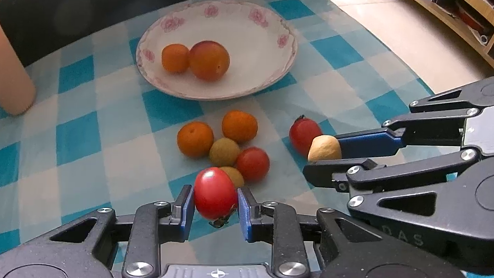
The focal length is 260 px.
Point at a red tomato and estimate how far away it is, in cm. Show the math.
Location: (215, 193)
Edges: (206, 168), (221, 217)
Apparent span = √((221 - 206)² + (217 - 168)²) = 51 px
Real span ≈ 3.0 cm
Depth = focal length · real span / apparent span = 260 · 3.0 / 51 = 15.3 cm
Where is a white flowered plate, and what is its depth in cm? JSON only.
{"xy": [259, 41], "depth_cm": 30.9}
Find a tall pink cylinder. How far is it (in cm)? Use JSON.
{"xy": [7, 80], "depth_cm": 23.7}
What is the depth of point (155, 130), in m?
0.257
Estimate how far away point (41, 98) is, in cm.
29.3
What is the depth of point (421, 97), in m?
0.258
